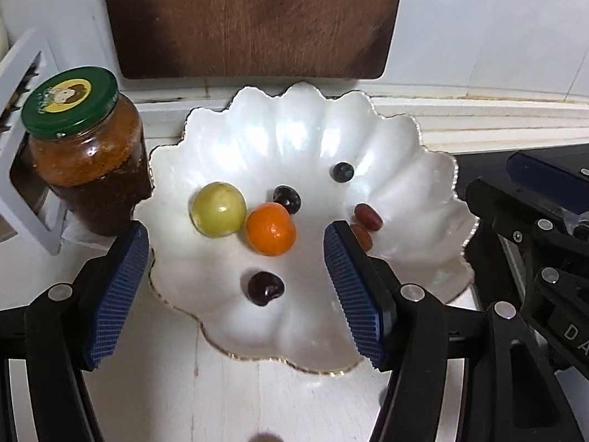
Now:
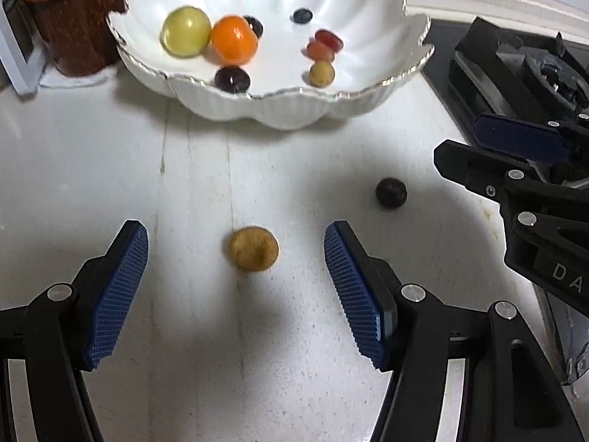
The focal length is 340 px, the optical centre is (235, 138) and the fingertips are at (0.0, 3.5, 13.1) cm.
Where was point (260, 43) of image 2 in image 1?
[296, 228]
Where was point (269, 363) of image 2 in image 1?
out of view
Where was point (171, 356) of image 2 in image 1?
out of view
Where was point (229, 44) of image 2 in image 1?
[265, 242]
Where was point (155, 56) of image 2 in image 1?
[184, 238]
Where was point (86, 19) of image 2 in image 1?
[108, 200]
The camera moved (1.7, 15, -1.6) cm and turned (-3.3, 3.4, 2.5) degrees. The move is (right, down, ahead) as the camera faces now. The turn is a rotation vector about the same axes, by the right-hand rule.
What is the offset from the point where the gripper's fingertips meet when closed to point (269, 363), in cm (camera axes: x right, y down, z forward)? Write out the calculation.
In image 1: out of view, so can't triangulate
Depth ≈ 15.1 cm
Right of the camera ≈ 1.8 cm
Down from the camera ≈ 11.9 cm
From the fingertips = (right, down, depth) - fingertips = (1.8, 11.9, 15.1) - (0.0, 3.5, 13.1) = (1.8, 8.4, 2.0) cm
Between the fingers? no
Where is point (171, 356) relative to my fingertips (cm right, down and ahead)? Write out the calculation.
In image 1: out of view, so can't triangulate
Depth ≈ 15.4 cm
Right of the camera ≈ -3.5 cm
Down from the camera ≈ 11.7 cm
From the fingertips = (right, down, depth) - fingertips = (-3.5, 11.7, 15.4) - (0.0, 3.5, 13.1) = (-3.5, 8.2, 2.3) cm
Between the fingers? no
